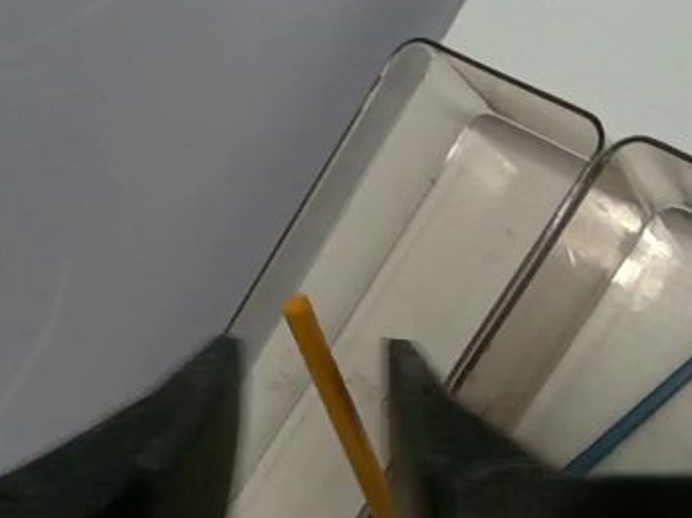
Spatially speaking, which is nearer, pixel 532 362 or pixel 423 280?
pixel 532 362

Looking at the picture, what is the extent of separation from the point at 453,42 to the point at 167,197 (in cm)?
12.7

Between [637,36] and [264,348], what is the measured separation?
18.4 centimetres

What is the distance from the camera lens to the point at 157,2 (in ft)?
0.84

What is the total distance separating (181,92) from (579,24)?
5.76 inches

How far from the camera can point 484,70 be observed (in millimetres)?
232

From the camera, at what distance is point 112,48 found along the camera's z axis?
9.98 inches

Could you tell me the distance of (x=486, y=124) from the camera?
29.3 cm

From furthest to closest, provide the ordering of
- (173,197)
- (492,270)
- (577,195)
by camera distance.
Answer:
(173,197) → (492,270) → (577,195)

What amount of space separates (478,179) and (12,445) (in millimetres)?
209

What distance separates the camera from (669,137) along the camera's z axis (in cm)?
25.7

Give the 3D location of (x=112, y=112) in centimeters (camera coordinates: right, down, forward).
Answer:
(-8.0, -5.0, 26.5)

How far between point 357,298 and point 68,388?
0.12m

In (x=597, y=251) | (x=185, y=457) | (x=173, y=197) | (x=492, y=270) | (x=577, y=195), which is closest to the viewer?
(x=185, y=457)

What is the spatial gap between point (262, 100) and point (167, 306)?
0.10m

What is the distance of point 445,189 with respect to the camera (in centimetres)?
29.6

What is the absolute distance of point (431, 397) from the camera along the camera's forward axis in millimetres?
121

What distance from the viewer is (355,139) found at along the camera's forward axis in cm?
26.5

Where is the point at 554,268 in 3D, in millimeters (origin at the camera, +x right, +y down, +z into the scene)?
(59, 3, 219)

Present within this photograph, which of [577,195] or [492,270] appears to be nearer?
[577,195]

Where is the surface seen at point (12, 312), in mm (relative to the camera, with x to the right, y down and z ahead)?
(-119, 19, 276)

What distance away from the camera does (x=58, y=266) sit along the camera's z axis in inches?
11.01
